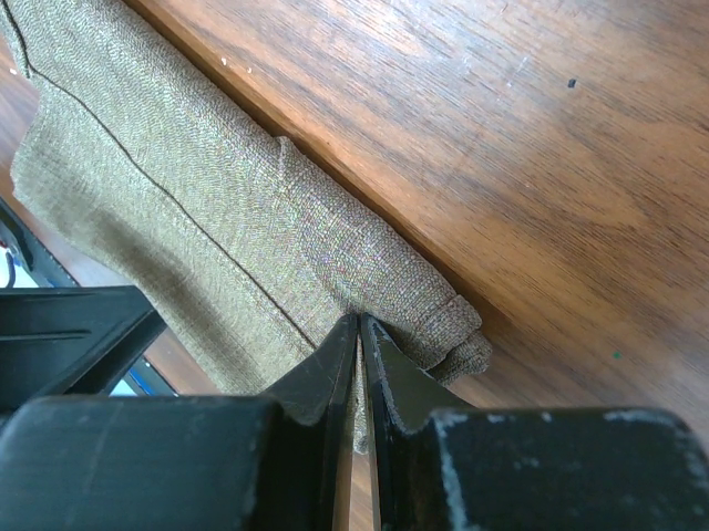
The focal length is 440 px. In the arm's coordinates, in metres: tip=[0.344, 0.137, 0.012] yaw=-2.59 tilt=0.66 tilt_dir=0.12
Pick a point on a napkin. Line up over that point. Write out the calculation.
Napkin: at (222, 210)
Spot straight below the gripper: (372, 312)
Offset right in the image ≈ -0.065 m
Offset up in the image ≈ 0.025 m
Image right, in the arm's axes = (cos(yaw), sin(yaw)) = (cos(-2.59), sin(-2.59)) = (-0.852, -0.524)
Image up, in the arm's axes = (-sin(yaw), cos(yaw)) = (0.524, -0.852)
Move = offset right × image right + offset up × image up = -0.065 × (-0.852, -0.524) + 0.025 × (0.524, -0.852) = (0.068, 0.013) m
New position = tip + move = (0.344, 0.137) + (0.068, 0.013) = (0.412, 0.150) m
Length of the move = √(0.068² + 0.013²) = 0.069 m
Lined up already (within 0.02 m)? 0.069 ≥ 0.02, so no
